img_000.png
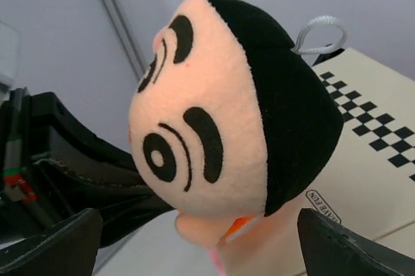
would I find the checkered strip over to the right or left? right
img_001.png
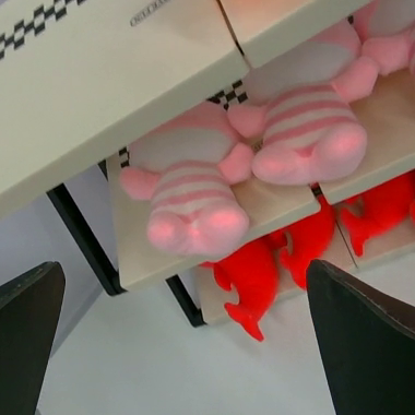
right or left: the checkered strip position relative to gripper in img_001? left
